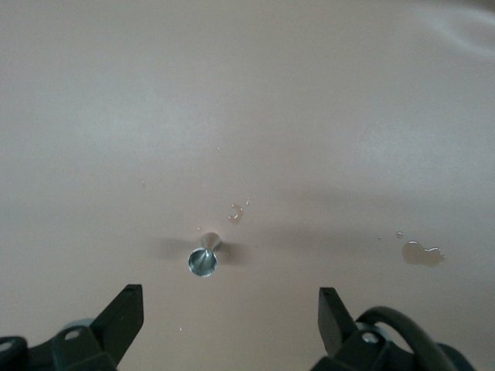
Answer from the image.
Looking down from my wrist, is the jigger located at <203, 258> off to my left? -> Yep.
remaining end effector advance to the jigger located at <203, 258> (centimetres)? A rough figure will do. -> 34
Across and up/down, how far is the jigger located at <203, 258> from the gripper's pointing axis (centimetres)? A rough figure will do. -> left 7 and down 9
